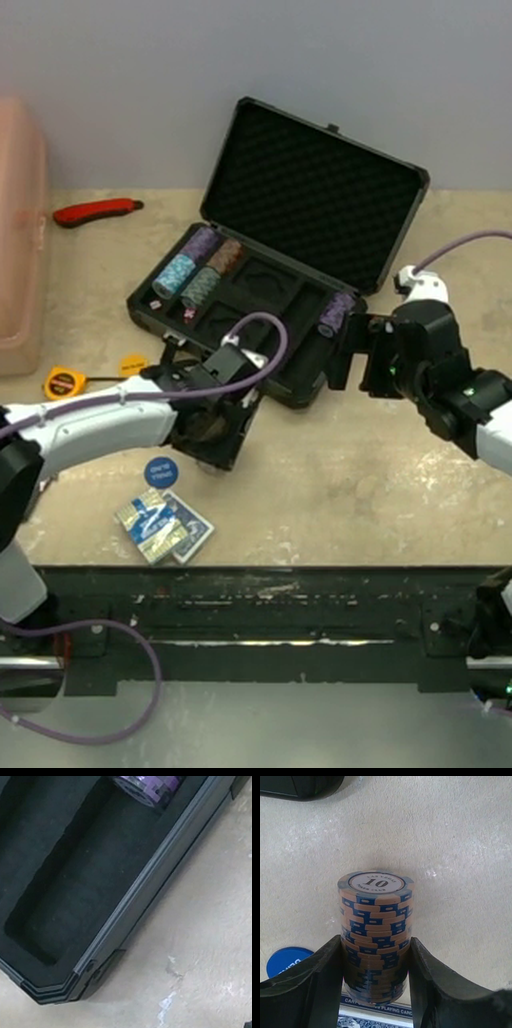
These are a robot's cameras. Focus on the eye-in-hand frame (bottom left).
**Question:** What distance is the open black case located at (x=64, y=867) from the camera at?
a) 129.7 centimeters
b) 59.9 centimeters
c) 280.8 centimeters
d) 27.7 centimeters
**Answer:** d) 27.7 centimeters

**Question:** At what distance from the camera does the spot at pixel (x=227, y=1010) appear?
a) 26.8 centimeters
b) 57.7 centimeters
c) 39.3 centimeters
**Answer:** a) 26.8 centimeters

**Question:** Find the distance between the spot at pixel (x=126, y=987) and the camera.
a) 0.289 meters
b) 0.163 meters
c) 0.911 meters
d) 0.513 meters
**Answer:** a) 0.289 meters

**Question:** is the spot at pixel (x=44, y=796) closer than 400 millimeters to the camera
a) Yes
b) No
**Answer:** a) Yes

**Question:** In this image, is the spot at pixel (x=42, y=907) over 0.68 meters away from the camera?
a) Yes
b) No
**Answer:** b) No

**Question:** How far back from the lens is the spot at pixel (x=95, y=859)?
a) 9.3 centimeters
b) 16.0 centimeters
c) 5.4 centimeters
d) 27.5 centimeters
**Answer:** d) 27.5 centimeters

